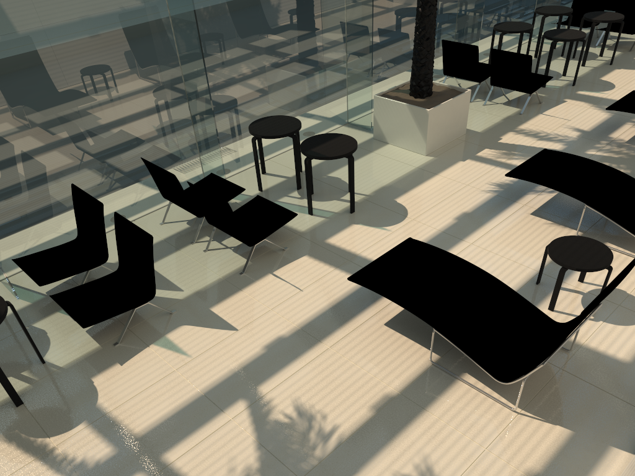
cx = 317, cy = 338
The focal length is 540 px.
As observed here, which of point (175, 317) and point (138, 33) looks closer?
point (175, 317)

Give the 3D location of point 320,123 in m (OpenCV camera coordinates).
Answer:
(0.04, -3.34, 8.37)

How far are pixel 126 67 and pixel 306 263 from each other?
293cm

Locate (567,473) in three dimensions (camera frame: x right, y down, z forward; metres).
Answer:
(1.78, 0.96, 3.85)

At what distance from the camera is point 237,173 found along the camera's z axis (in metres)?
7.69

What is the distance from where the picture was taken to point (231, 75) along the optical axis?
272 inches

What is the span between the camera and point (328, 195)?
7067 mm

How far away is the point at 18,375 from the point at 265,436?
244 cm

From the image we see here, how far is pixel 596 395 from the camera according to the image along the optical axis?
4356 mm

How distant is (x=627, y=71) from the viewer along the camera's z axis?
987 cm

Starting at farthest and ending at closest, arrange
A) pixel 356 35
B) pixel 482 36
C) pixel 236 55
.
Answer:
pixel 482 36
pixel 356 35
pixel 236 55

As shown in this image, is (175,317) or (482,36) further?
(482,36)

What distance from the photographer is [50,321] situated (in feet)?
17.9

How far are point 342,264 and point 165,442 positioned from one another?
2753 mm

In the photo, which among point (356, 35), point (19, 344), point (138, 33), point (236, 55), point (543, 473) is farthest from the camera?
point (356, 35)

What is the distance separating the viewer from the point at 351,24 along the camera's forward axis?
7769 mm

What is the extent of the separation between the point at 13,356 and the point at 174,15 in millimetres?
4041

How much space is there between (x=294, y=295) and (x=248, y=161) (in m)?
3.11

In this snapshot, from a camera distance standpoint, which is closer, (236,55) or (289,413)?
(289,413)

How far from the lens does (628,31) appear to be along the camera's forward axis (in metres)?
10.7

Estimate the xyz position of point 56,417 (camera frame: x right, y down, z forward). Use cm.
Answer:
(-218, 66, 452)

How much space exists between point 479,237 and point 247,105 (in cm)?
361

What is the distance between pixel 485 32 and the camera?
10324mm
